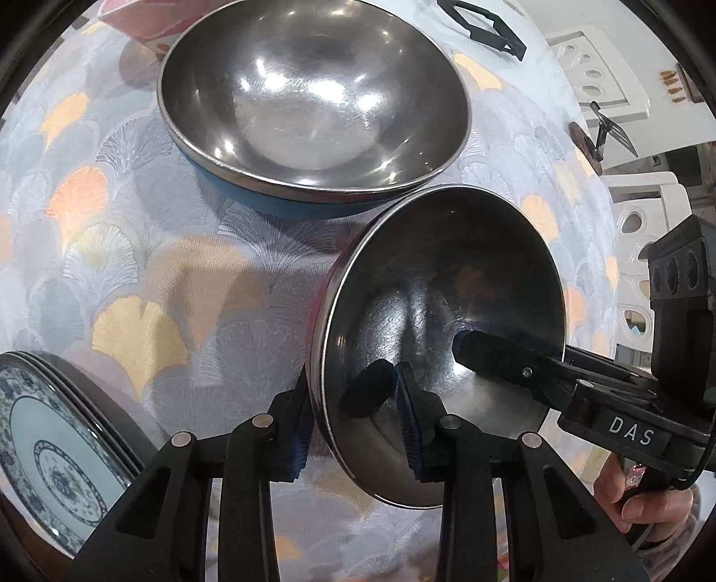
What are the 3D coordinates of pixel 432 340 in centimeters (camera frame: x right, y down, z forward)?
(3.7, 2.0, 12.8)

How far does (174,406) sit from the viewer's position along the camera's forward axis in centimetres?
10.3

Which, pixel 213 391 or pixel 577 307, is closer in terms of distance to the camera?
pixel 213 391

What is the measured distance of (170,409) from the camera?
0.102m

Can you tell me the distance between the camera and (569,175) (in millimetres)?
202

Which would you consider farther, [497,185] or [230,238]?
[497,185]

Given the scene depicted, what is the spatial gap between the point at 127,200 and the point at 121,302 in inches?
1.97

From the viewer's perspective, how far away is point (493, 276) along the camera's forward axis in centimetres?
11.7

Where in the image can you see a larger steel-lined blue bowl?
(313,103)

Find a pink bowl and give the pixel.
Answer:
(134,22)

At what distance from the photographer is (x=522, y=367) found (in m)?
0.101

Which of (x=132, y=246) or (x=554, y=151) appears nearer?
(x=132, y=246)

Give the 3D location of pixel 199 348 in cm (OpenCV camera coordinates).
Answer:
(-7.0, 2.2, 10.8)

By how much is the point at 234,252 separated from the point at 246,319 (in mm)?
30

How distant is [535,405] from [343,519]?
5.01 inches

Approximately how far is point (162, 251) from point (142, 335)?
40 mm

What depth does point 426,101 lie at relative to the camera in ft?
0.321

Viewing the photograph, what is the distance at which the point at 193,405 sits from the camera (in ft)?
0.349

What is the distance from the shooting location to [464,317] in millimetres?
128
